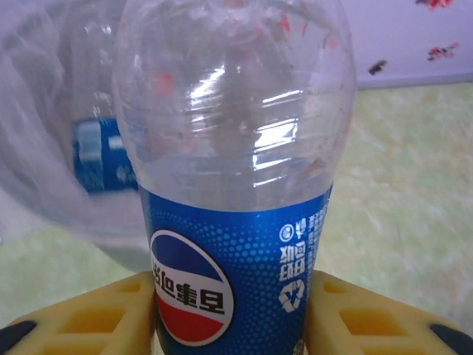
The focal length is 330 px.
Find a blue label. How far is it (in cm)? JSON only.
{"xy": [231, 271], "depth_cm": 6.6}
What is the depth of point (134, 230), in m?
0.217
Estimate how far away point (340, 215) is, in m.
0.537
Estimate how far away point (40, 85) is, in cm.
29.7
